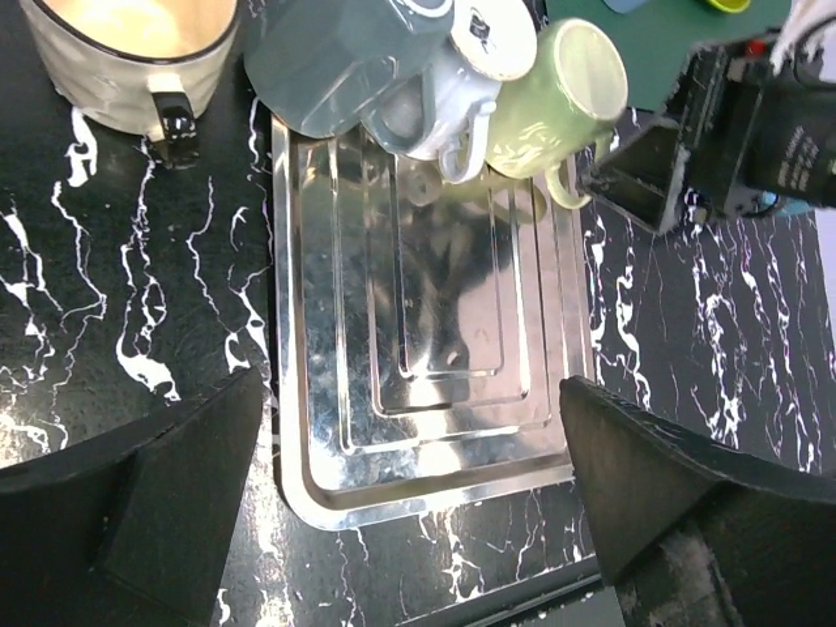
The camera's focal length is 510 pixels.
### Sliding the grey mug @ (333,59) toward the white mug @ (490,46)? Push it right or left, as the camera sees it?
right

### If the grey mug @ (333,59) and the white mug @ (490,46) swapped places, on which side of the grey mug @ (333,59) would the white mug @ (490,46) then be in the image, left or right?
left

